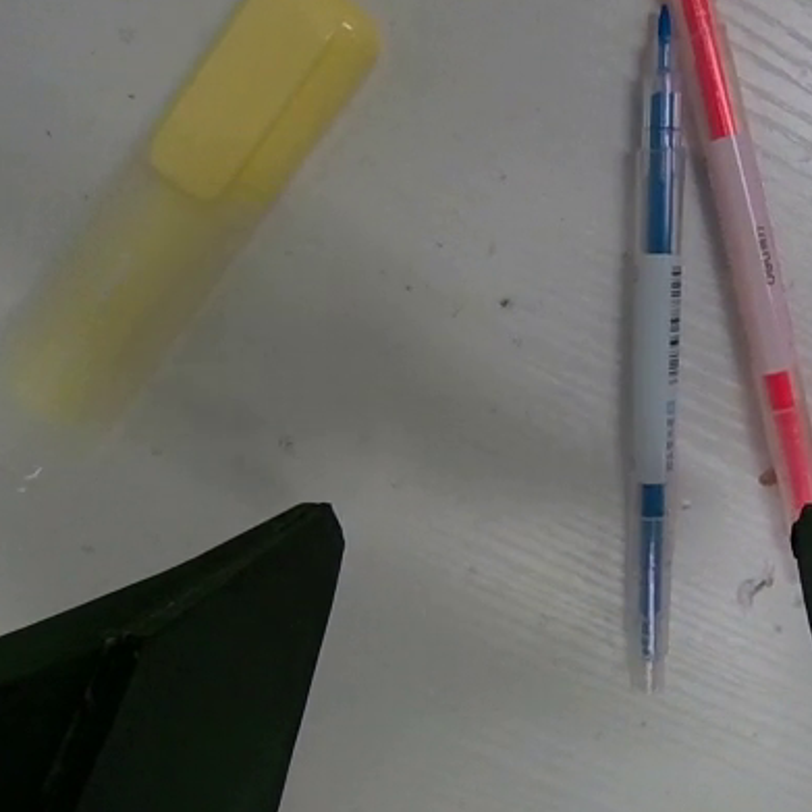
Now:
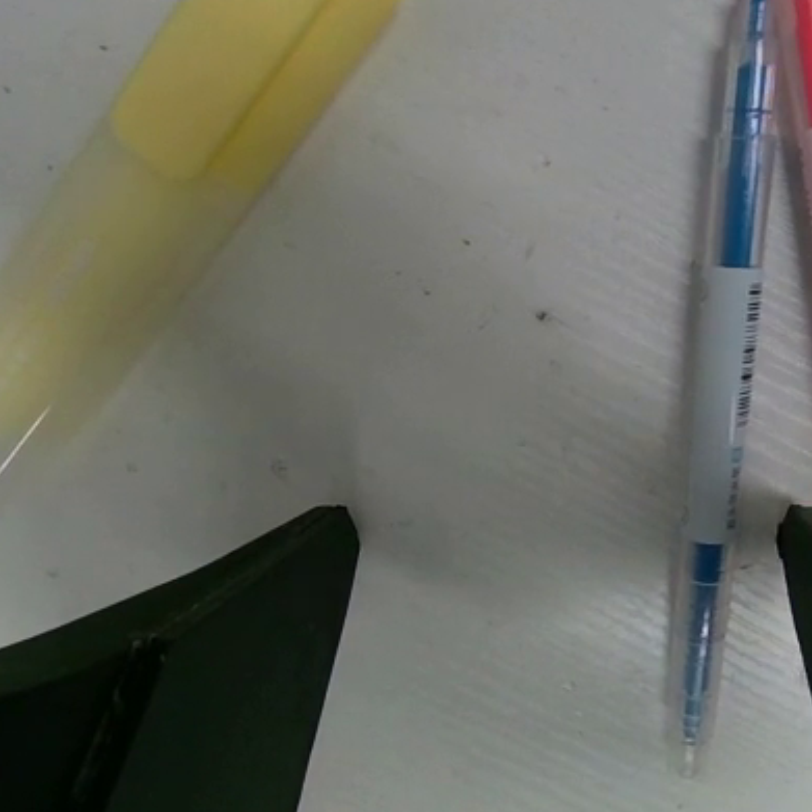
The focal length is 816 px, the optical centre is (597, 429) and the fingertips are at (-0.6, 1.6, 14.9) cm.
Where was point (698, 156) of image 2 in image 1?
[624, 166]
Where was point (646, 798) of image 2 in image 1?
[614, 717]
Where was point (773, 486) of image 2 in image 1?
[703, 435]
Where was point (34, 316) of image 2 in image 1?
[79, 318]
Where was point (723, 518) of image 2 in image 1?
[663, 462]
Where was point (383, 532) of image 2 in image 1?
[375, 495]
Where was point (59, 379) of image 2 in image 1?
[99, 371]
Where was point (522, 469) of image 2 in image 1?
[493, 431]
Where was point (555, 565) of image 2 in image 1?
[524, 511]
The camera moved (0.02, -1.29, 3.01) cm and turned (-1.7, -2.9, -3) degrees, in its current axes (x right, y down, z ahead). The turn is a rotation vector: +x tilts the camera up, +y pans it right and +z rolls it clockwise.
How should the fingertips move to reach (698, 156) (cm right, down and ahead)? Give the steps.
In image 1: (624, 166)
Lens distortion: small
Corrected for the turn = (624, 166) rotated by (1.7, 2.9, 3) degrees = (680, 141)
Shift in x = 680 - 698 = -18 px
Pixels from centre = 680 - 597 = 83 px
Depth = (focal length · move right - pixels from centre · move ahead) / shift = (816 · 0.02 - 83 · 3.01) / (-18) = (16.32 - 249.83) / (-18) = -233.51 / (-18) = 13.0 cm
Right of the camera = (x - centre x) · depth / focal length = (698 - 597) · 13.0 / 816 = 1.6 cm
Down from the camera = (y - centre y) · depth / focal length = (156 - 429) · 13.0 / 816 = -4.3 cm
Offset = (right, down, depth) - fingertips = (1.6, -4.3, 13.0) - (-0.6, 1.6, 14.9) = (2.2, -5.9, -1.9) cm
Would closing now pinch that exact spot? no
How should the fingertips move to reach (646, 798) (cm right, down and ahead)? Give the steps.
In image 1: (614, 717)
Lens distortion: small
Corrected for the turn = (614, 717) rotated by (1.7, 2.9, 3) degrees = (641, 692)
Shift in y = 692 - 798 = -106 px
Pixels from centre = 692 - 429 = 263 px
Depth = (focal length · move down - pixels from centre · move ahead) / shift = (816 · (-1.29) - 263 · 3.01) / (-106) = (-1052.64 - 791.63) / (-106) = -1844.27 / (-106) = 17.4 cm
Right of the camera = (x - centre x) · depth / focal length = (646 - 597) · 17.4 / 816 = 1.0 cm
Down from the camera = (y - centre y) · depth / focal length = (798 - 429) · 17.4 / 816 = 7.9 cm
Offset = (right, down, depth) - fingertips = (1.0, 7.9, 17.4) - (-0.6, 1.6, 14.9) = (1.6, 6.3, 2.5) cm
Would closing now pinch that exact spot? no
